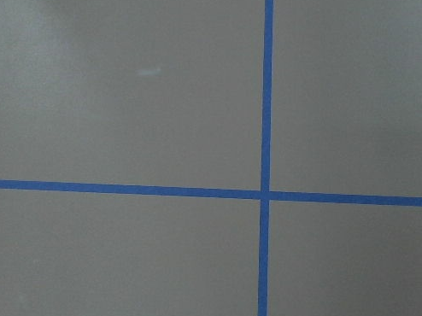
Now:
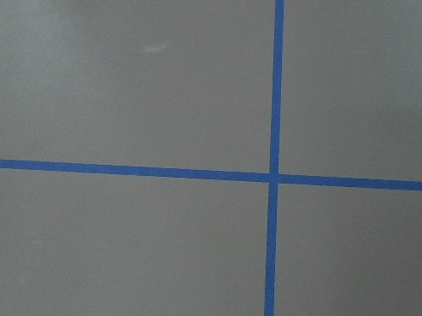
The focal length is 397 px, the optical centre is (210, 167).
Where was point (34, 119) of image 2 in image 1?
[34, 140]
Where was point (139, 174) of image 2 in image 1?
[135, 193]
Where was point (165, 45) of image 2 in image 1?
[159, 69]
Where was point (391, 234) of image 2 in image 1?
[379, 248]
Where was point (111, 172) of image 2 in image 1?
[108, 191]
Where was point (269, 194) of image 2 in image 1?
[261, 210]
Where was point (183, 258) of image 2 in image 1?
[178, 274]
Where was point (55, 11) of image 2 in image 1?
[54, 37]
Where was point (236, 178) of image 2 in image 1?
[228, 196]
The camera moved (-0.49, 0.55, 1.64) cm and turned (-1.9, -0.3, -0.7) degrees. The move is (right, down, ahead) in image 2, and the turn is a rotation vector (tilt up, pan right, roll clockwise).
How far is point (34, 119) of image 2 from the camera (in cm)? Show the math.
Match in image 1: (34, 140)
Lens distortion: small
Corrected for the turn = (34, 140) rotated by (1.9, 0.3, 0.7) degrees = (36, 125)
Parallax in y = 125 - 119 = 6 px, too small to triangulate
Depth ~ 44.4 cm
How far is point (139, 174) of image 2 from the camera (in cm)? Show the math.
Match in image 1: (135, 193)
Lens distortion: small
Corrected for the turn = (135, 193) rotated by (1.9, 0.3, 0.7) degrees = (137, 179)
Parallax in y = 179 - 174 = 5 px, too small to triangulate
Depth ~ 43.3 cm
